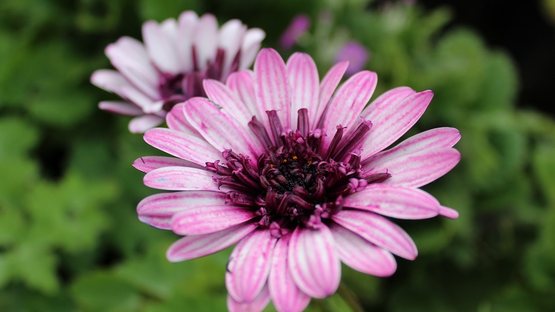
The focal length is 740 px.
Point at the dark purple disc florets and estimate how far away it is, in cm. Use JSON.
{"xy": [295, 173], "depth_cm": 15.8}
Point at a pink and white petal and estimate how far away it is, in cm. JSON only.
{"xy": [395, 202], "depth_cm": 13.2}
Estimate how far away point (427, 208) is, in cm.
12.9
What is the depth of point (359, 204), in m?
0.138
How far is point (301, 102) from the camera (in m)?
0.154
